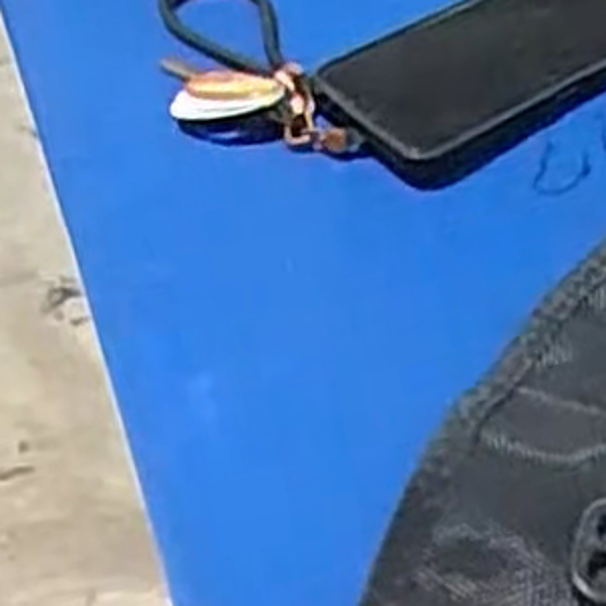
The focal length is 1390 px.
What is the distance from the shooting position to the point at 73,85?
64.7 cm

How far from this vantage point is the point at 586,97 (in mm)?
615

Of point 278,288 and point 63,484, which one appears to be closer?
point 278,288

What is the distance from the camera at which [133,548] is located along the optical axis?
1.329 m

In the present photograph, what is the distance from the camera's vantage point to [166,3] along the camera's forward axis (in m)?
0.675

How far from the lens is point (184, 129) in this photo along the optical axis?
1.973 ft

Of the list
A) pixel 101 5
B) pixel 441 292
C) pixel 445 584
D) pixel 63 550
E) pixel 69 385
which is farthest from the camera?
pixel 69 385

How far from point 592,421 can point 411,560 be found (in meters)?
0.092

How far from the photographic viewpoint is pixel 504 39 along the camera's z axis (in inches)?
24.15

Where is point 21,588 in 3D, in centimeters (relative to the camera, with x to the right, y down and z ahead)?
(-25.8, 26.3, 131.6)

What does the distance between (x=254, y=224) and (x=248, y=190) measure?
0.052 feet

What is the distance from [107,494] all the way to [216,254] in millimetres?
818

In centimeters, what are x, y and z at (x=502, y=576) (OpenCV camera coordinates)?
(6.2, 8.5, 43.0)

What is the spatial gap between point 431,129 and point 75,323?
1.010 metres

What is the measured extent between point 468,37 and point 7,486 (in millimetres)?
913

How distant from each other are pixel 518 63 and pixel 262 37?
13.8cm

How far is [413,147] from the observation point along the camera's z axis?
0.590 meters

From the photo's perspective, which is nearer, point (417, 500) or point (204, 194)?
point (417, 500)

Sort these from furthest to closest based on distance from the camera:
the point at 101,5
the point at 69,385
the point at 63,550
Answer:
the point at 69,385 → the point at 63,550 → the point at 101,5

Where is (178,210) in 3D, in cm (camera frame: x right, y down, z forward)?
(-5.2, -3.9, 59.4)

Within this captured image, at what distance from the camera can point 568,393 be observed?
0.494 meters

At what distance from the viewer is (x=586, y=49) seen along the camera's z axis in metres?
0.625

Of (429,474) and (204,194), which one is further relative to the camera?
(204,194)
